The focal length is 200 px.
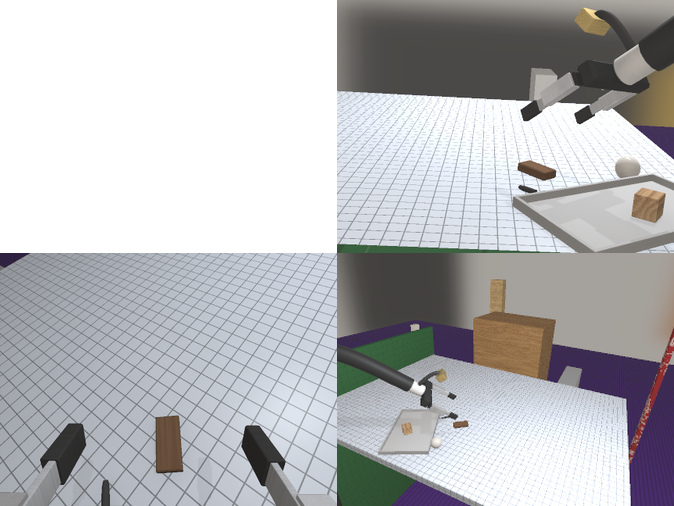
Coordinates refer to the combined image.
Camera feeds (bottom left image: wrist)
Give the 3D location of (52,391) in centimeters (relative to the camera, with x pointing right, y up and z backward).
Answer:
(-16.6, -1.7, -28.6)

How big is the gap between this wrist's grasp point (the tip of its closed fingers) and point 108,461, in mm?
124

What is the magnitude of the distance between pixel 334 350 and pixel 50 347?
424 mm

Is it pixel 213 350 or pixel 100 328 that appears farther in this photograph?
pixel 100 328

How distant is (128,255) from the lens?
1.509 ft

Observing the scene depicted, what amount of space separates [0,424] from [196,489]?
267mm

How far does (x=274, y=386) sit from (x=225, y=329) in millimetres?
113

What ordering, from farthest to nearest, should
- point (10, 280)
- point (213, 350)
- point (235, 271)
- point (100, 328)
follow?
point (10, 280)
point (235, 271)
point (100, 328)
point (213, 350)

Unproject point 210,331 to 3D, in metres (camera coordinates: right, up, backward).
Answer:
(0.065, 0.074, -0.310)

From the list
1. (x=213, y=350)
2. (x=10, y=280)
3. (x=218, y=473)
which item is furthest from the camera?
(x=10, y=280)

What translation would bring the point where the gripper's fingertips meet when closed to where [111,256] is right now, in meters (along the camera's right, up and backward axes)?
(-0.132, 0.326, -0.332)

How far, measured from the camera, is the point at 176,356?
0.29 metres

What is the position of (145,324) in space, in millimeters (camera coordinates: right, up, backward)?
(-39, 91, -335)

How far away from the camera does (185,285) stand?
1.242ft

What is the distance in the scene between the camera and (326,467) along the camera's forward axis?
199 mm

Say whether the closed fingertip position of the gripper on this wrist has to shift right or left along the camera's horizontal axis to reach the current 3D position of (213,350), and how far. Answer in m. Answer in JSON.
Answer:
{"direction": "right", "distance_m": 0.067}

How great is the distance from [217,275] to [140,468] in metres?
0.36

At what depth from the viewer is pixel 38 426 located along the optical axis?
0.26 m

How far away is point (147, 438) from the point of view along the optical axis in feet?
0.77

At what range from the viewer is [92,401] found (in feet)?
0.89

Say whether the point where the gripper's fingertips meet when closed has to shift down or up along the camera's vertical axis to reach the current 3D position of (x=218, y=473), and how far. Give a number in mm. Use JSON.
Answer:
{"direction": "down", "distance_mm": 59}

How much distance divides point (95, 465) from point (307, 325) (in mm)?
344

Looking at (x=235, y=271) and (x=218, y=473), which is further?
(x=235, y=271)

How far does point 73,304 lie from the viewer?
389 mm

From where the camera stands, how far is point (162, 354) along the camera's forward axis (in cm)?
29.7

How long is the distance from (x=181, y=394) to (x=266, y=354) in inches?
5.15

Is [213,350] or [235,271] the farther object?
[235,271]
